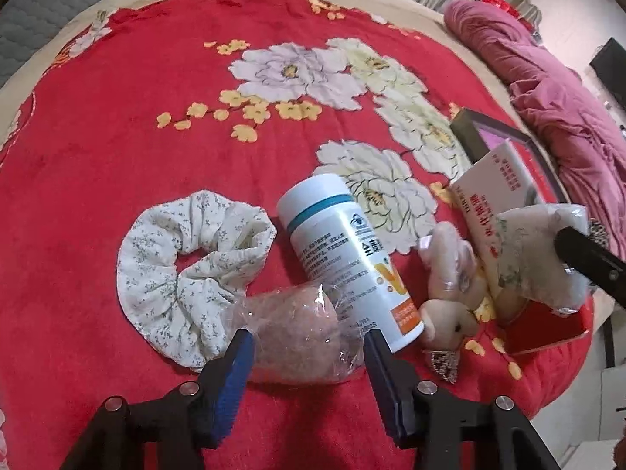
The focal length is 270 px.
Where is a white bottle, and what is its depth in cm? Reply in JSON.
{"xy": [342, 259], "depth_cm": 14.0}
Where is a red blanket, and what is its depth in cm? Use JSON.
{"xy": [97, 142], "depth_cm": 16.0}
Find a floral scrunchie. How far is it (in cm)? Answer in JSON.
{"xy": [185, 265], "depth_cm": 14.6}
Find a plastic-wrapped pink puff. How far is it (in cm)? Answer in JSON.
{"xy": [293, 338], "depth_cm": 11.9}
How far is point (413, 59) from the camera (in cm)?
36.1
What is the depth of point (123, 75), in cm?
19.5
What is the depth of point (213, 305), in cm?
12.9
